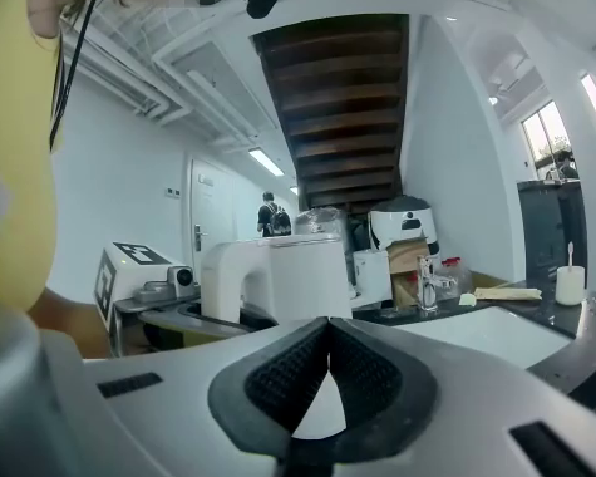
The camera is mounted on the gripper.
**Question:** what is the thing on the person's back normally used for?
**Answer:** carrying belongings

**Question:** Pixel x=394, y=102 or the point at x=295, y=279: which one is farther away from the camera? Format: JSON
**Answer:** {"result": "pixel x=394, y=102"}

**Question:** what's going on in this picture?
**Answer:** a gripper's wide-angle camera looks over a cluttered counter in a white room, with a dark staircase overhead and a person in the background.

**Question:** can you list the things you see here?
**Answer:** there's a black and grey gripper, white appliances, a white cup, a door, stairs, ceiling pipes, a window and a person with a backpack.

